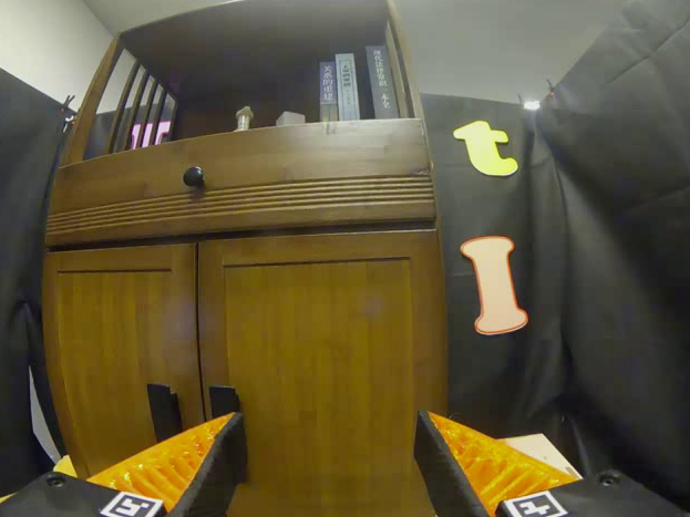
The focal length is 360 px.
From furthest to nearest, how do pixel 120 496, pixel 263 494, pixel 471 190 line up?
pixel 471 190 → pixel 263 494 → pixel 120 496

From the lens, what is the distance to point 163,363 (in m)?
0.38

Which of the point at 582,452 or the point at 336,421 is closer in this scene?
the point at 336,421

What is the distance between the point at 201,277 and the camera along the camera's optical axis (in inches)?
15.42

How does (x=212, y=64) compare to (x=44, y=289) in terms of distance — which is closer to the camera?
(x=44, y=289)

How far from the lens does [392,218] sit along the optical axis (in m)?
0.39

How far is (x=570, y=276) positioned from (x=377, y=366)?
807mm

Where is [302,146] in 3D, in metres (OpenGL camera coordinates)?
(-0.051, 0.156, -0.415)

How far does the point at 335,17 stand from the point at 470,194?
2.285ft

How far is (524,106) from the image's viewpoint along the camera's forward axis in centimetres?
111.2

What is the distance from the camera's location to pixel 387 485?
1.141 feet

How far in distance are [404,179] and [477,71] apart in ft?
4.61

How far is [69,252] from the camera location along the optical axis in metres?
0.41

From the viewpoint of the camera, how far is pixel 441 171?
1064 millimetres

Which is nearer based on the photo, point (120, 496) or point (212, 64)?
point (120, 496)

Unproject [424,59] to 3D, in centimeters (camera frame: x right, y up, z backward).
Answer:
(38.0, 105.9, -139.5)

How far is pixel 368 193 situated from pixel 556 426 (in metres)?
1.01

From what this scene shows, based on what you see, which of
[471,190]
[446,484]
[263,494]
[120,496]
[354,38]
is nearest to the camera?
[120,496]

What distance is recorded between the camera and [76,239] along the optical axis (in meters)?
0.41

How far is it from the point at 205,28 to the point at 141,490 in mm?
862

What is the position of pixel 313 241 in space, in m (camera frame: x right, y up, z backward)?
(-0.034, 0.021, -0.390)

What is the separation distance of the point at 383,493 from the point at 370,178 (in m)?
0.43

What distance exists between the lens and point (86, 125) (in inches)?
19.38
